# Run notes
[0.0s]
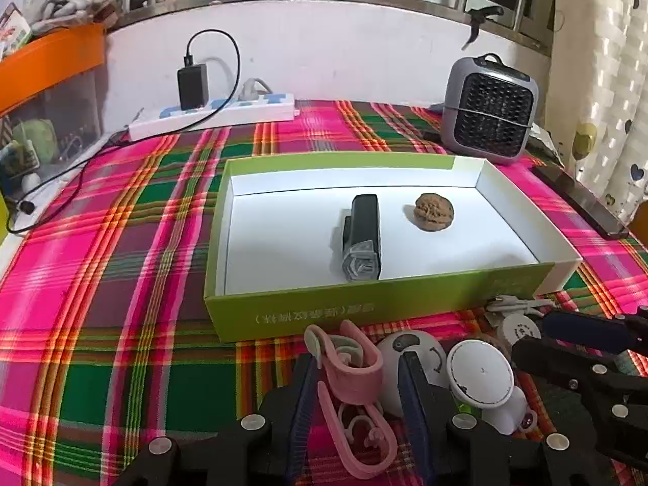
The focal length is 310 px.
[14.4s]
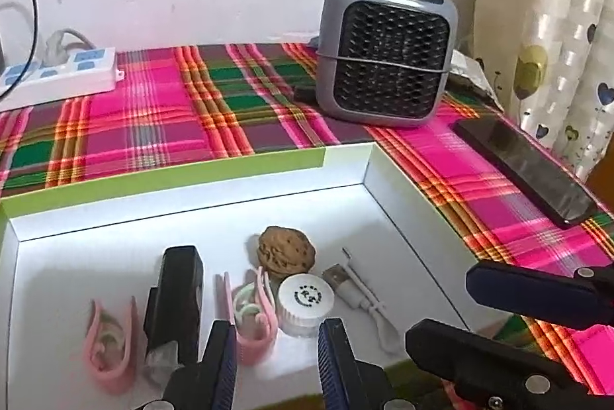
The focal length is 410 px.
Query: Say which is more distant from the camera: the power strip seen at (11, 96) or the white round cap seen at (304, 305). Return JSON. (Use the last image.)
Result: {"value": "power strip"}
